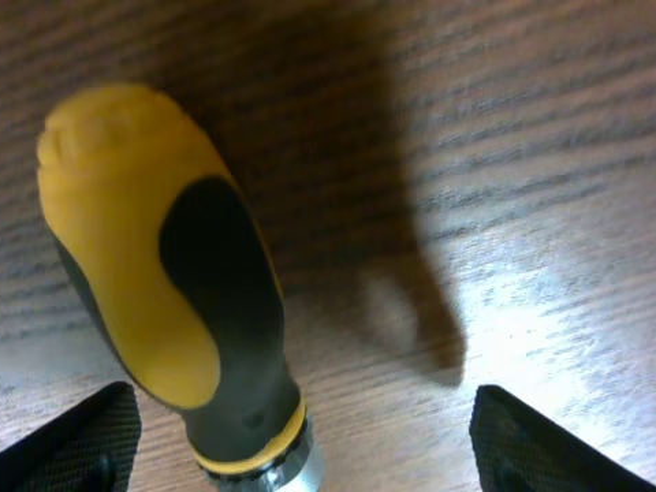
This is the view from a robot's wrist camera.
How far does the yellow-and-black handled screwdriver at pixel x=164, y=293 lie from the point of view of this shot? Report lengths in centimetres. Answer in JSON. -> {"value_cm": 6.1}
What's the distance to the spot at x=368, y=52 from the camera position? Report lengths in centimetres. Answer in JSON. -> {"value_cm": 7.8}
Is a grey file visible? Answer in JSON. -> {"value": false}
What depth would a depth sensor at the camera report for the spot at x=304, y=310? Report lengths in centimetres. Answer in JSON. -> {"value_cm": 9.7}
